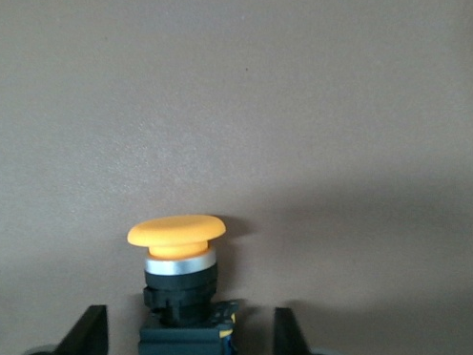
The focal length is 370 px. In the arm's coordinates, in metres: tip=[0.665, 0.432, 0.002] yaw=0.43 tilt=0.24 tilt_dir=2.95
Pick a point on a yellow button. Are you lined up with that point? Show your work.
Yellow button: pixel (181, 338)
Going straight down, the gripper lands at: (193, 321)
Error right in the picture ~ 0.002 m
Error up in the picture ~ 0.002 m
Picture right, in the arm's axes = (cos(yaw), sin(yaw)) = (cos(0.43), sin(0.43)) = (0.909, 0.417)
Picture up, in the arm's axes = (-sin(yaw), cos(yaw)) = (-0.417, 0.909)
Move = error right * picture right + error up * picture up = 0.002 * (0.909, 0.417) + 0.002 * (-0.417, 0.909) = (0.001, 0.003) m
Goal = tip + move = (0.665, 0.432) + (0.001, 0.003) = (0.666, 0.435) m
Distance to move = sqrt(0.001**2 + 0.003**2) = 0.003 m
Lined up (within 0.02 m)? 0.003 < 0.02, so yes
